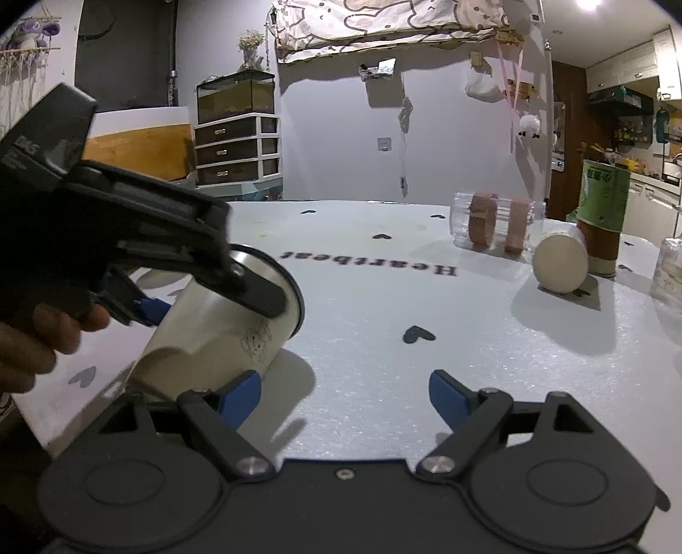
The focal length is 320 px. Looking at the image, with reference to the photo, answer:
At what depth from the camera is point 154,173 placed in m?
1.207

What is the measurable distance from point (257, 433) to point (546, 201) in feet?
4.315

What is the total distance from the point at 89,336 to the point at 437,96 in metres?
1.258

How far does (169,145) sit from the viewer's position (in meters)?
1.251

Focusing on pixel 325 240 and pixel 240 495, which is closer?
pixel 240 495

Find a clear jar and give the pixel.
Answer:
(495, 224)

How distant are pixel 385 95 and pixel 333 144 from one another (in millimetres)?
304

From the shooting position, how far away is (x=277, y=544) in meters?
0.037

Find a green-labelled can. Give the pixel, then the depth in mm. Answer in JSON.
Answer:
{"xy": [603, 213], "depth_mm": 291}

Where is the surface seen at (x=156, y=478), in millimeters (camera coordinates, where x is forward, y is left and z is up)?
(45, 37, -35)

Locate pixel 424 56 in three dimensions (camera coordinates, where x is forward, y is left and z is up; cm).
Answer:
(93.3, -29.0, 91.5)

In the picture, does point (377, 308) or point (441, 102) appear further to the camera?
point (441, 102)

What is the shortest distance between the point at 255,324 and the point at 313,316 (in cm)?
11.0

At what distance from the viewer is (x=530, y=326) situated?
23.7cm

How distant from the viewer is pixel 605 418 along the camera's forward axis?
0.139 metres

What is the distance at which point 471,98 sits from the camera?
961 millimetres

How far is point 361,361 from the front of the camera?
0.701 ft

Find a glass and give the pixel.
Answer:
[669, 269]

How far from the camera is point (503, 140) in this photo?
3.266ft

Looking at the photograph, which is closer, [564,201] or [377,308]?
[377,308]
